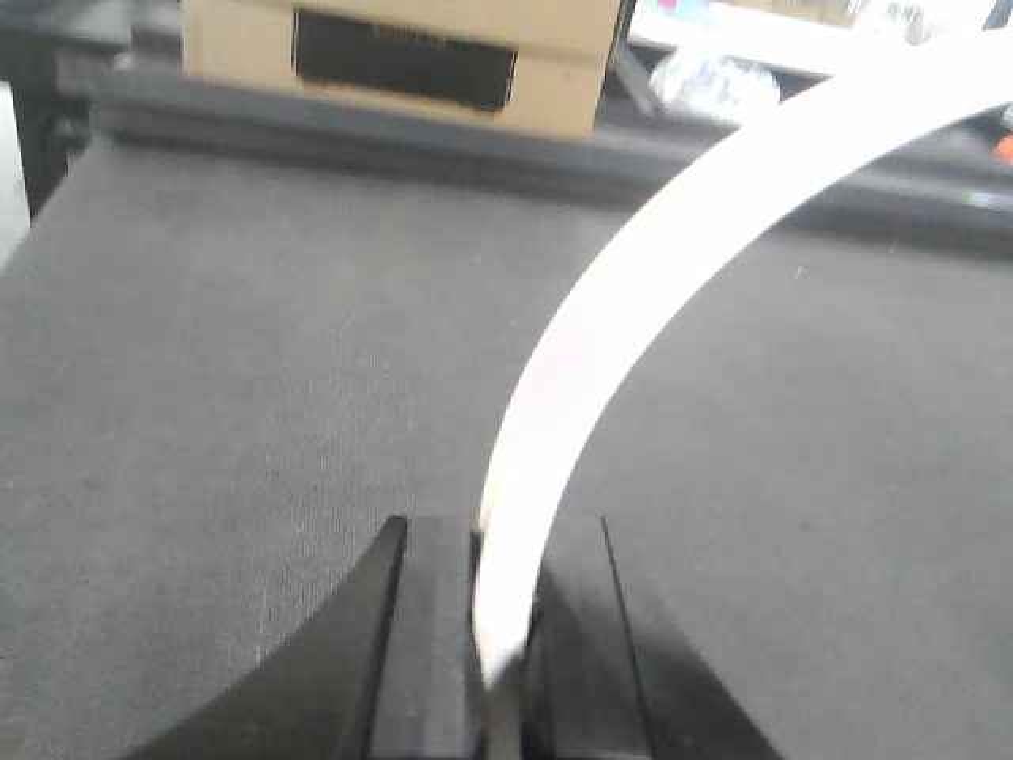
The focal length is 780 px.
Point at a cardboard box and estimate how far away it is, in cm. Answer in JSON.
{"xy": [518, 64], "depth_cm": 86.6}
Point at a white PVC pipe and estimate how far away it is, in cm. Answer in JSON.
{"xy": [765, 170], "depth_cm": 8.6}
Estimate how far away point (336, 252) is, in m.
0.744
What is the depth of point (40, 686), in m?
0.370
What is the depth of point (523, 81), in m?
0.877
